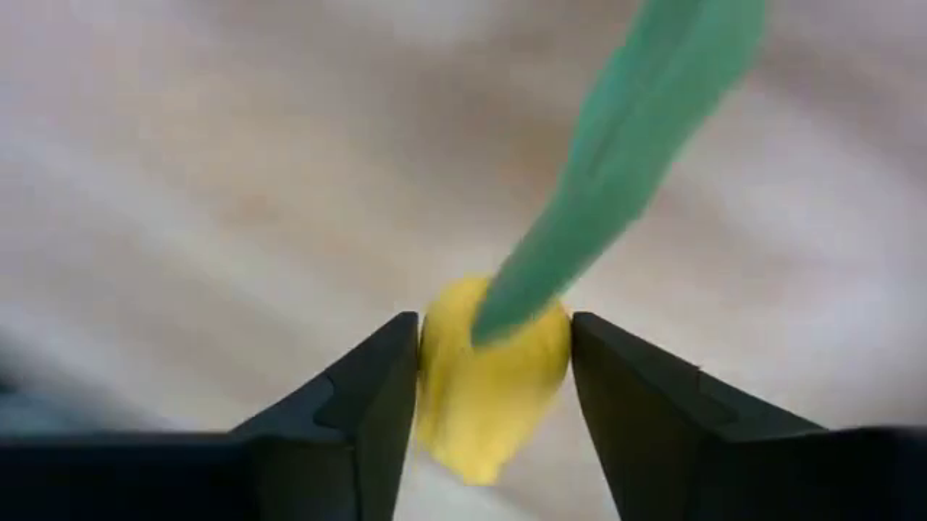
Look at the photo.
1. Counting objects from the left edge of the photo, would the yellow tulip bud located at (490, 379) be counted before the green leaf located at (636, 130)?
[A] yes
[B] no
A
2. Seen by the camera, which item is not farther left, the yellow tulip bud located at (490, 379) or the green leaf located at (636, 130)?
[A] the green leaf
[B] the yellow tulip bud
A
